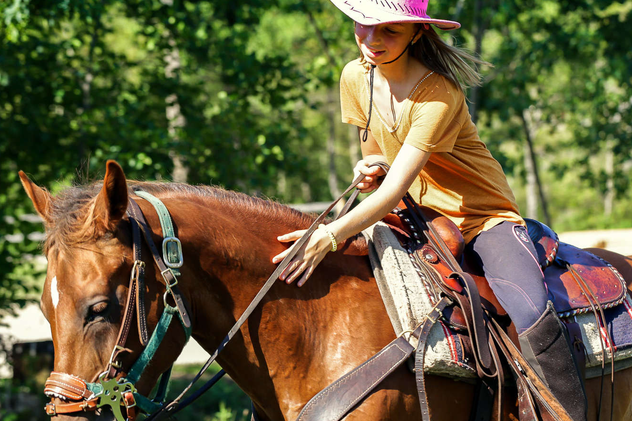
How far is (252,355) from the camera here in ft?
8.16

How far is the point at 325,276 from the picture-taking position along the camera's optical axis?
101 inches

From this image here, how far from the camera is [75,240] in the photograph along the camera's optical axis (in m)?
2.25

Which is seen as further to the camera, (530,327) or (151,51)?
(151,51)

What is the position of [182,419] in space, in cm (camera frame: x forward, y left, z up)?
(773, 146, -230)

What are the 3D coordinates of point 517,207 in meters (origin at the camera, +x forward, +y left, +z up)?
(2.93, -0.87, 0.01)

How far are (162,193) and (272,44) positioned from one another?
21.0 metres

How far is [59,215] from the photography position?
7.64ft

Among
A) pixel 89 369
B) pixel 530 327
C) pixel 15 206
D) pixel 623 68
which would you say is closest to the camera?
pixel 89 369

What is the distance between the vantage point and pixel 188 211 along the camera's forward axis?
8.16 feet

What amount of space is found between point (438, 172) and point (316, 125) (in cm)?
2144

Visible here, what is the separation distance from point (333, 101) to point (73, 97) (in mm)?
18615

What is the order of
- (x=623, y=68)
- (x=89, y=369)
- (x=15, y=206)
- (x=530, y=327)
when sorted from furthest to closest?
1. (x=623, y=68)
2. (x=15, y=206)
3. (x=530, y=327)
4. (x=89, y=369)

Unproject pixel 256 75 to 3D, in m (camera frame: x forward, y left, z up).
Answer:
(7.80, 0.67, 1.52)

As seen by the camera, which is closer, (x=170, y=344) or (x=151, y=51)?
(x=170, y=344)

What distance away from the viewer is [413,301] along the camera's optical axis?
8.23 feet

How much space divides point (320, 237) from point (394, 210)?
1.88 feet

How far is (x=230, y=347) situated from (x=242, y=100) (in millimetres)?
5685

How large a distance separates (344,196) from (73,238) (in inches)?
39.7

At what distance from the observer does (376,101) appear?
2.80 meters

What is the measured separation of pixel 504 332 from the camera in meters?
2.67

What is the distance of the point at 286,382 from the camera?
2485 mm

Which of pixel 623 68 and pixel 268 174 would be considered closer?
pixel 268 174
